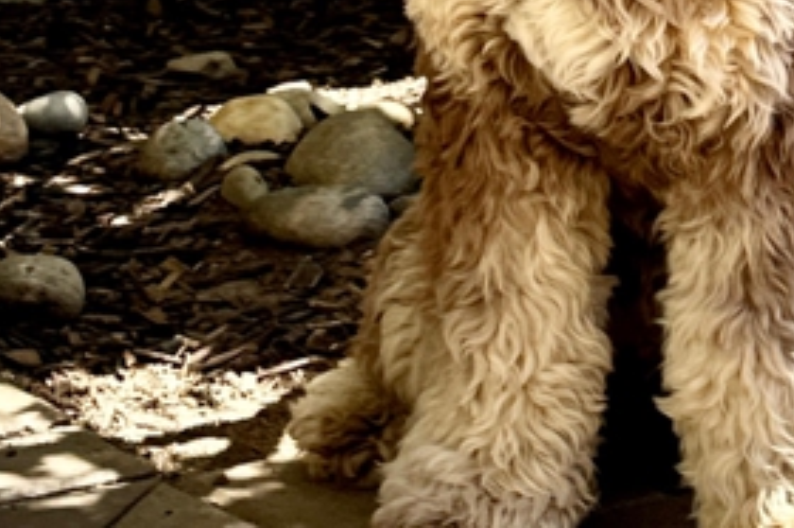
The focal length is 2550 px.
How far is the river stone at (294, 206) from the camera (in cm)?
494.1
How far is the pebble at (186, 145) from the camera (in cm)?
531.2
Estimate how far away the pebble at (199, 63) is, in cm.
596.9
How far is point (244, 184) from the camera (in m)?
5.107
